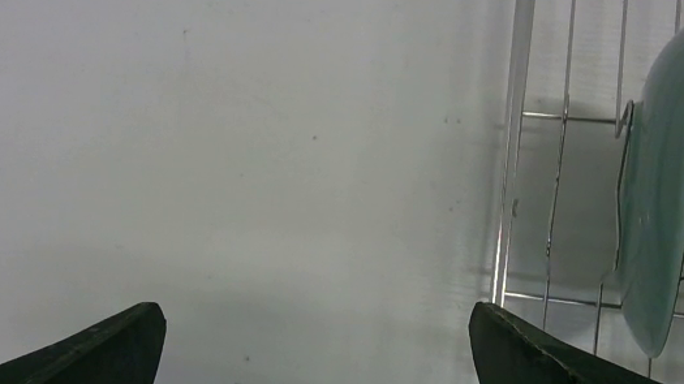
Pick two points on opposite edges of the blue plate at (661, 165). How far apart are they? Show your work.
Actual span ≈ 12.6 cm
Edge pixels: (636, 339), (678, 32)
Span in pixels = √((678 - 636)² + (339 - 32)²) = 310 px
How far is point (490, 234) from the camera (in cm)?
32.1
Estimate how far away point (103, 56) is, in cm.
36.6
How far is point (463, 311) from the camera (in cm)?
31.9
